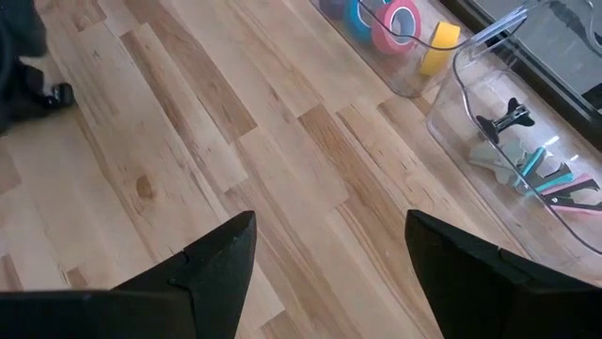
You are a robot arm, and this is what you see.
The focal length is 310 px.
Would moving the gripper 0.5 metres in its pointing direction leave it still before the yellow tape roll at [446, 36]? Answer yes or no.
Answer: No.
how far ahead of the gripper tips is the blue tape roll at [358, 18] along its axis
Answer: Approx. 13.1 inches.
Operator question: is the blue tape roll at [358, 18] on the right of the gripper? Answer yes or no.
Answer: Yes.
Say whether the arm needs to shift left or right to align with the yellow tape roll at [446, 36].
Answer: Right.
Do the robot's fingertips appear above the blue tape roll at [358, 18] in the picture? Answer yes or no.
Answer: No.
